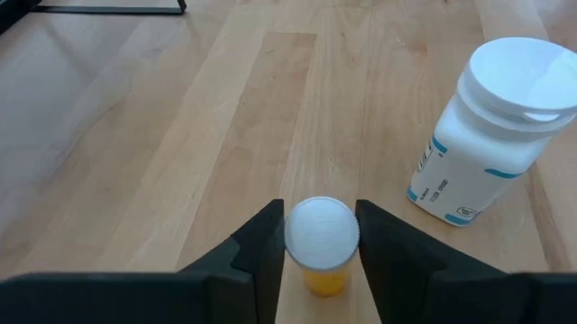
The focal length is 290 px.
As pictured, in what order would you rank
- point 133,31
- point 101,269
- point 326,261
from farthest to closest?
point 133,31 → point 101,269 → point 326,261

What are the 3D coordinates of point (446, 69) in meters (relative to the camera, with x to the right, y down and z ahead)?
(0.121, -0.074, 0.225)

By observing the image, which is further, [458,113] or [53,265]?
[53,265]

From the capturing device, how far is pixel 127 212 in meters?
0.180

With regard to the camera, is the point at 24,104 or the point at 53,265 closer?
the point at 53,265

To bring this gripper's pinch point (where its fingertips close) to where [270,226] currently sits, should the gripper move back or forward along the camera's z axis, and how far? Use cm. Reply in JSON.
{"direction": "back", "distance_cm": 2.7}

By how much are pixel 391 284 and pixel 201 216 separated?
0.420 ft

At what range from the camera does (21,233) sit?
0.179 m

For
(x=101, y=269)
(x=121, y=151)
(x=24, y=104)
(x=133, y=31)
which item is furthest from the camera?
(x=133, y=31)

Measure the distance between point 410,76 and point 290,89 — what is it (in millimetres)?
93

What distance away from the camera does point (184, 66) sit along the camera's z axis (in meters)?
0.258

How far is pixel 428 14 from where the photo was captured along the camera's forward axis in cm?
26.7

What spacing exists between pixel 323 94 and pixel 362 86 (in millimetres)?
31

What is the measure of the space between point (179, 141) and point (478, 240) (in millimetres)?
195

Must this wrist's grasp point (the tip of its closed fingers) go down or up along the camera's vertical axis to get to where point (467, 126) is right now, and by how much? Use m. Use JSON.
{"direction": "up", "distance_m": 0.034}

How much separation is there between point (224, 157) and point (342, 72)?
0.382 feet

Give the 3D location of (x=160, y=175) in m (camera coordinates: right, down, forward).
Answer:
(-0.087, 0.007, 0.194)

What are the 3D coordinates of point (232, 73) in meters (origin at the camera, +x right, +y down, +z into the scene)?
(-0.050, -0.077, 0.246)

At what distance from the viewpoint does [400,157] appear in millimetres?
185

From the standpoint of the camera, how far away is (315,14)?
0.934 ft

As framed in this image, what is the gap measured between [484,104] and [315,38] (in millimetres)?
189

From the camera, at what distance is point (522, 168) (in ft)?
0.359

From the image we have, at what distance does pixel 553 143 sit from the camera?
18.0cm

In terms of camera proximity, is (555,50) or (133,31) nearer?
(555,50)

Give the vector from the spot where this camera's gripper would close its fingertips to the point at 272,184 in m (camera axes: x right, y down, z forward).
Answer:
(-0.021, -0.007, 0.073)

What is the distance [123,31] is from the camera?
30.2 centimetres

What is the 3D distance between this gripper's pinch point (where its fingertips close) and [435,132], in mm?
64
